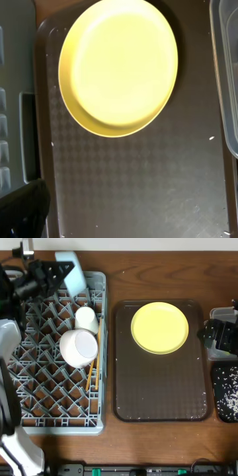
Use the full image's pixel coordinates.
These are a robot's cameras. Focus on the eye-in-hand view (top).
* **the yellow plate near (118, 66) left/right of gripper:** Left.
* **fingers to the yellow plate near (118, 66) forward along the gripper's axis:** 23.0cm.
